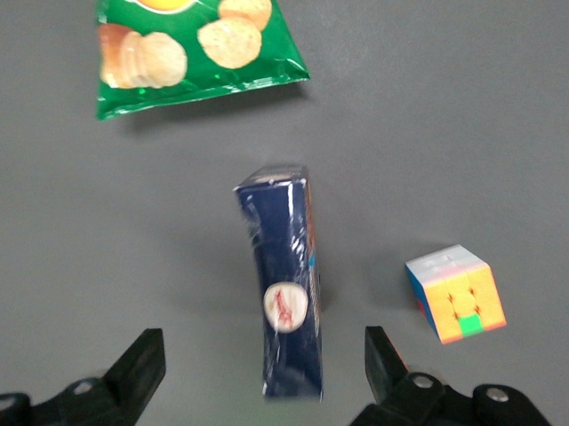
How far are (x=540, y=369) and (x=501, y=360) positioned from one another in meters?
0.03

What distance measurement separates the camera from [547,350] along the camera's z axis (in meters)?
0.29

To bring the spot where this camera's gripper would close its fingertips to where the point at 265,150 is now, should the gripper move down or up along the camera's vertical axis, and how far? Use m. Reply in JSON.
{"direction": "up", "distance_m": 0.106}

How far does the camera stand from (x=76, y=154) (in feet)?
0.94

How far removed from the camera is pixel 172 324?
1.045 feet

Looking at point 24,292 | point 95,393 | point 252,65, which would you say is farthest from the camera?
point 24,292

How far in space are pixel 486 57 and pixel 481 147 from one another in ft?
0.21

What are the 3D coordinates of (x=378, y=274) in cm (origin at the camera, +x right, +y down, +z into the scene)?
(7.7, 4.8, 29.2)

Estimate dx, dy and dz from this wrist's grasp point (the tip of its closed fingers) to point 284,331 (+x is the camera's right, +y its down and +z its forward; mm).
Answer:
(11, 10, 24)

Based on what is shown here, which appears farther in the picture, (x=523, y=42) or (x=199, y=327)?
(x=199, y=327)

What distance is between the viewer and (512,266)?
28.0 centimetres

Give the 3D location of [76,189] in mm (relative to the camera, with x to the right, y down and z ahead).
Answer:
(-180, -24, 293)

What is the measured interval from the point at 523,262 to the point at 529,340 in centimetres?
7.0

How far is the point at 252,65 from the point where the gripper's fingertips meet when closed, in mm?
147

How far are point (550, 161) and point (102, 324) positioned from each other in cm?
40.7

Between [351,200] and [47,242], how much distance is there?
271 mm

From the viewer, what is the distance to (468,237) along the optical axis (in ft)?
0.91

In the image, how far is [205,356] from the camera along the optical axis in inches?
12.74

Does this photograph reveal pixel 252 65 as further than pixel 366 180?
No

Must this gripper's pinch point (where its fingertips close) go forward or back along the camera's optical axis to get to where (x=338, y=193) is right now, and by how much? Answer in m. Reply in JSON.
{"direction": "forward", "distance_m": 0.116}

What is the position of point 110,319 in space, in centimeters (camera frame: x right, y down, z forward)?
(-16.6, 9.6, 32.2)

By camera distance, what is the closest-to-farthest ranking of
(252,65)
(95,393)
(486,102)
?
(95,393), (252,65), (486,102)

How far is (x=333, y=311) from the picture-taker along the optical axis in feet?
0.99

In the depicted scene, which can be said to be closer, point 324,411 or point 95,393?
point 95,393

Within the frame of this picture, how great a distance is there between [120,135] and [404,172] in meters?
0.23

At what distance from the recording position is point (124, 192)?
292 mm

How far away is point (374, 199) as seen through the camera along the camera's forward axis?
0.28 m
